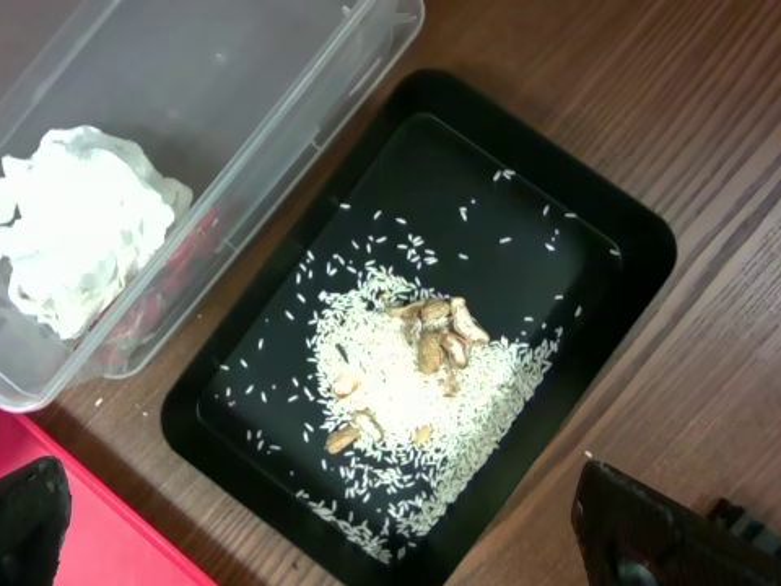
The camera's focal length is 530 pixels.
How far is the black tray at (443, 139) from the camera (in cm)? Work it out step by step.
True size ≈ 27.3 cm
Opposite edges: (277, 527), (558, 149)
Size in pixels = sqrt((558 - 277)^2 + (527 - 149)^2) = 471 px
Depth = focal length * true size / size in pixels = 530 * 27.3 / 471 = 30.7 cm
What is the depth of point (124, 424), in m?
0.342
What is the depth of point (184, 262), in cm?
28.7
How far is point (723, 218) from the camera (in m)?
0.327
